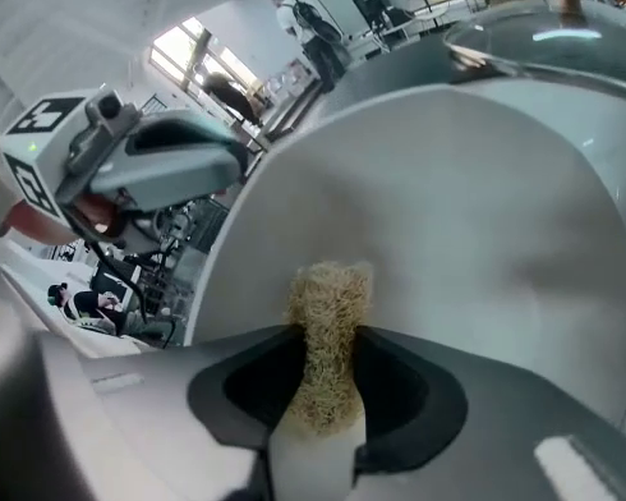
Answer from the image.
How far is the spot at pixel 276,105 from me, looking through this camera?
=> 354.0 centimeters
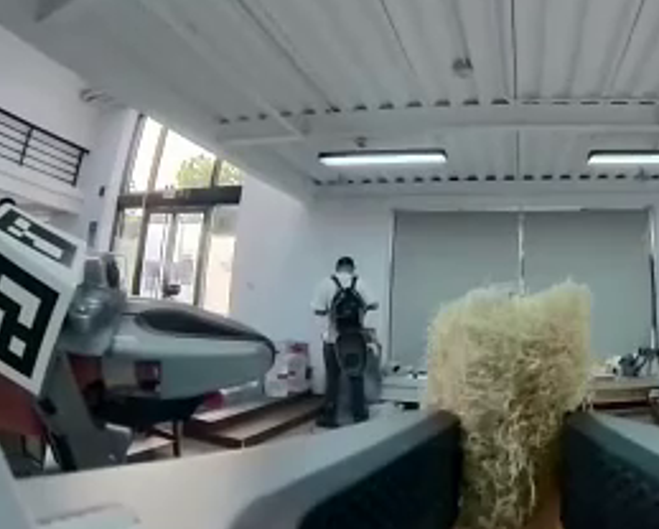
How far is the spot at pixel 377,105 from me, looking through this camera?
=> 313.0 centimeters
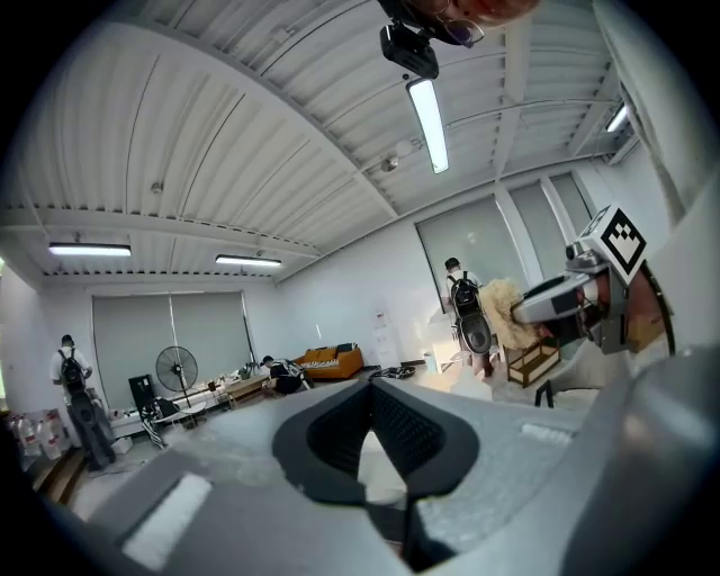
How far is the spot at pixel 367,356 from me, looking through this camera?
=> 338.7 centimeters
